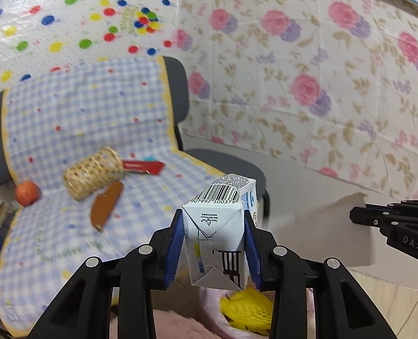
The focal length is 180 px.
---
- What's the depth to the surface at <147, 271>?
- 65 mm
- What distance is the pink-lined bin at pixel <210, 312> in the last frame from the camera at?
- 300 mm
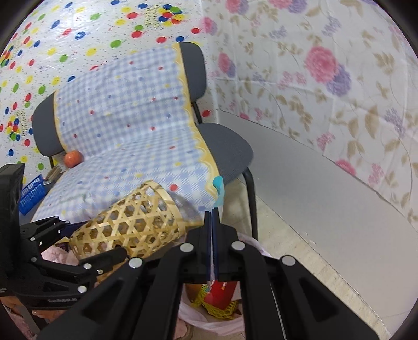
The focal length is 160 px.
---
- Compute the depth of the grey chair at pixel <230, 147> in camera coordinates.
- 374 mm
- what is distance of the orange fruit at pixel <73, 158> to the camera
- 468 mm
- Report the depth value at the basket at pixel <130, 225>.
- 149 mm
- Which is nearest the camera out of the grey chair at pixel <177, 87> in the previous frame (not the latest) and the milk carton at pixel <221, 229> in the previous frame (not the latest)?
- The milk carton
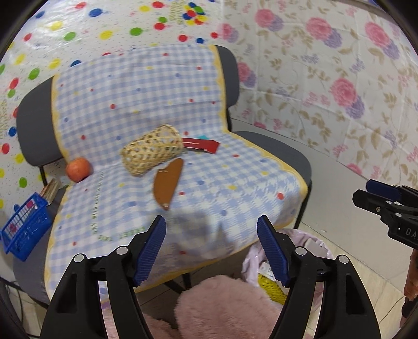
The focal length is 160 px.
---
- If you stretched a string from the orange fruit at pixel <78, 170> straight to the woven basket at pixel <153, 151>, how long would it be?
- 253 mm
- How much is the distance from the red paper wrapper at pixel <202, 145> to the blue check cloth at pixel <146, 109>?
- 204 mm
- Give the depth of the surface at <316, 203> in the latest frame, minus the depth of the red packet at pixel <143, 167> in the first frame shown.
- 180 mm
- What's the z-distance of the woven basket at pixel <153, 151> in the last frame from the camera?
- 322 mm
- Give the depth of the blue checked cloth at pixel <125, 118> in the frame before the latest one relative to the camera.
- 516 mm
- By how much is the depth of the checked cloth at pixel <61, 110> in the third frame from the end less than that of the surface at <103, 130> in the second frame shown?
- 138 mm
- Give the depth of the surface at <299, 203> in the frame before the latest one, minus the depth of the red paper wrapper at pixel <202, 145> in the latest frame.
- 129 mm
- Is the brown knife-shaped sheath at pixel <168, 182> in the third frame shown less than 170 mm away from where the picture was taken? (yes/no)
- No
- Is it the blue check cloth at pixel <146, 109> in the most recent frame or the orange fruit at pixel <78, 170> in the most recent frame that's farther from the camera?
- The blue check cloth
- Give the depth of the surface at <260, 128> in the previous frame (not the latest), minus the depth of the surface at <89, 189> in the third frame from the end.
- 317 mm
